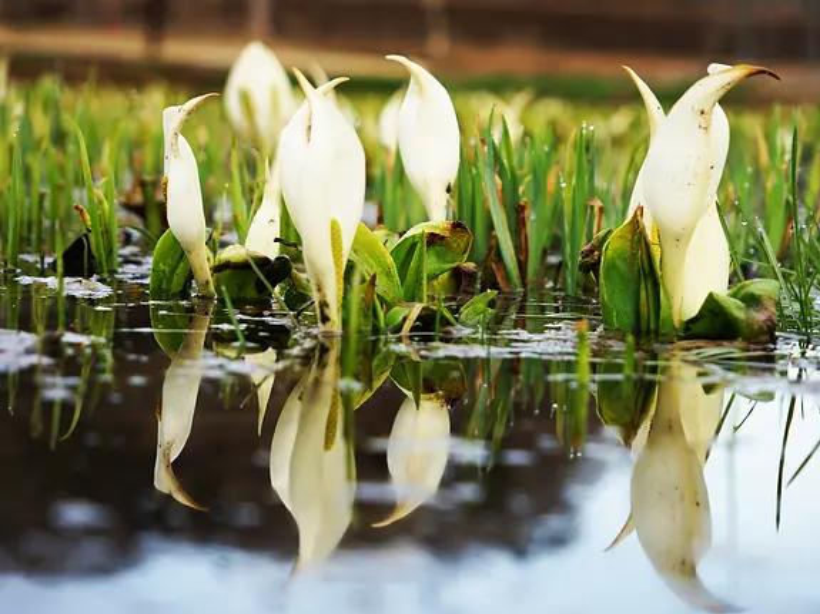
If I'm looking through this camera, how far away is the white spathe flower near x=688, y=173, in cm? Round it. 114 cm
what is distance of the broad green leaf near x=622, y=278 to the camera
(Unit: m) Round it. 1.23 m
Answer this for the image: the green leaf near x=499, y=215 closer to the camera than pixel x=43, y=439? Nope
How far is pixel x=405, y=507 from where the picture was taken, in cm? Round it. 92 cm
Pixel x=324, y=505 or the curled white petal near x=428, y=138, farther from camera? The curled white petal near x=428, y=138
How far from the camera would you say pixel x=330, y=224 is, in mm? 1156 mm
